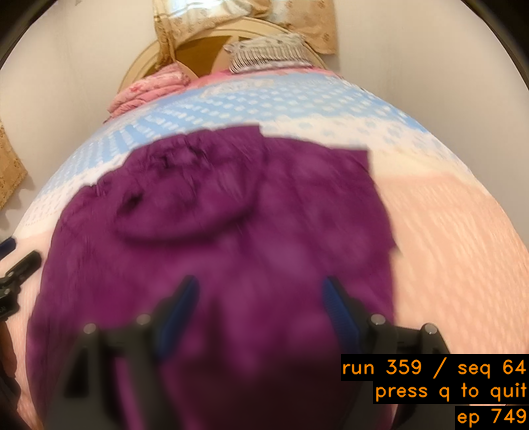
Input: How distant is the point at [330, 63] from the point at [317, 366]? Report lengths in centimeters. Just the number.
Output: 182
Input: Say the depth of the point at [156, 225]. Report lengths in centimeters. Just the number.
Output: 18
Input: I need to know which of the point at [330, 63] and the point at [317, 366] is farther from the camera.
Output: point at [330, 63]
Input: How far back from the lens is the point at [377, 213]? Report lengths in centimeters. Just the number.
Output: 15
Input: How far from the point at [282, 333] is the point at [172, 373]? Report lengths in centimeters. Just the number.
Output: 8
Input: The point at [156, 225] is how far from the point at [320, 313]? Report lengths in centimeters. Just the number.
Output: 16
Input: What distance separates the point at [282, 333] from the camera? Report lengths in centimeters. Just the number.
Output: 11
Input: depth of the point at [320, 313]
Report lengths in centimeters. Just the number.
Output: 11
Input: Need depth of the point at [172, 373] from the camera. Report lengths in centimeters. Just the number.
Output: 10
